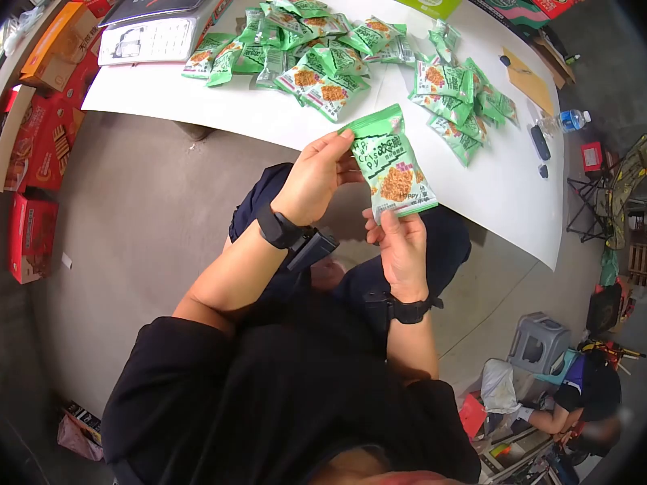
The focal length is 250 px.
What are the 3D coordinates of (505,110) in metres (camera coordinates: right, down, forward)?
(0.488, -0.347, 0.460)

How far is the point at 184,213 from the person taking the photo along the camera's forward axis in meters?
0.82

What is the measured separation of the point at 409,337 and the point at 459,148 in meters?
0.40

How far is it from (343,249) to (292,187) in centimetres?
61.5

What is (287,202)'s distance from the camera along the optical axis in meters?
0.27

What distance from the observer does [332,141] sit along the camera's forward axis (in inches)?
10.64

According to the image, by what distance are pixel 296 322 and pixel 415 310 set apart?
0.18 m

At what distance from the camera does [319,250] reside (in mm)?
296

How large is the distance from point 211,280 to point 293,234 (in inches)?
4.73

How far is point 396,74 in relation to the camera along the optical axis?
0.44 meters

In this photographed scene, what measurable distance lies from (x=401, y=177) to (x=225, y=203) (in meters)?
0.72

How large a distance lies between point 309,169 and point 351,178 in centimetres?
8.4

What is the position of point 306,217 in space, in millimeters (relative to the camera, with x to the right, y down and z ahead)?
(-19, -29, 290)

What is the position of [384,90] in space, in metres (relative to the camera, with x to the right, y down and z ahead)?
(0.130, -0.320, 0.443)

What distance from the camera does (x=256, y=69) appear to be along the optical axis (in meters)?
0.41

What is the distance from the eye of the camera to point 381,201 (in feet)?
0.95

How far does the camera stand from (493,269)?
1018 millimetres

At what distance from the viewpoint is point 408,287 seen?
0.32 meters
